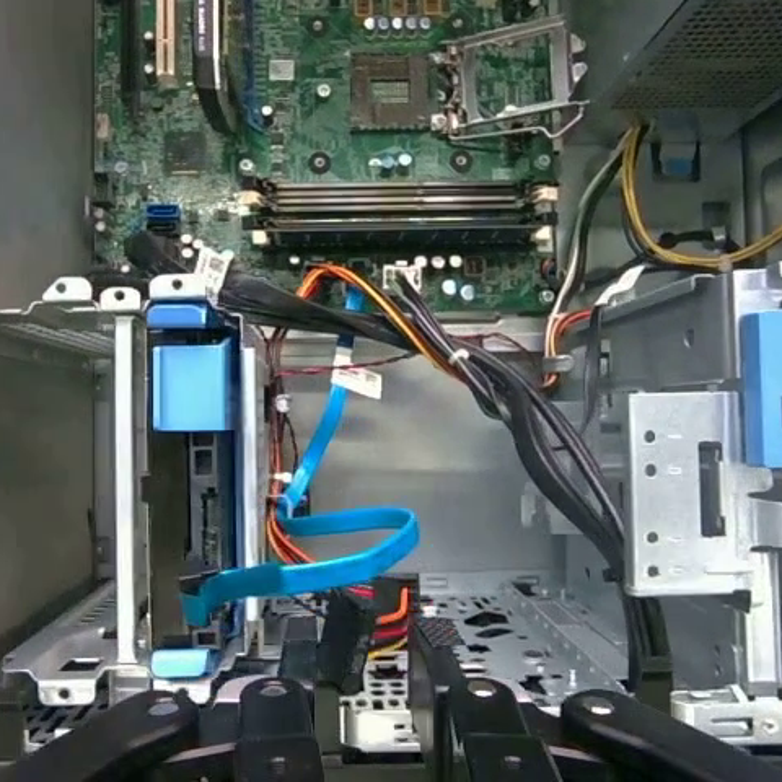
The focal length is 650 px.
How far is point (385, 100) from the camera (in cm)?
34.2
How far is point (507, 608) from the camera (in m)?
0.32
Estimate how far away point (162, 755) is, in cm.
10.0
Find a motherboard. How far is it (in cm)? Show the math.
Position in the image: (290, 134)
Edge pixels: (96, 157), (554, 157)
Size in the image = 554 - 96 = 458 px
Actual size ≈ 24.3 cm
Depth = focal length * actual size / size in the image = 650 * 24.3 / 458 = 34.5 cm
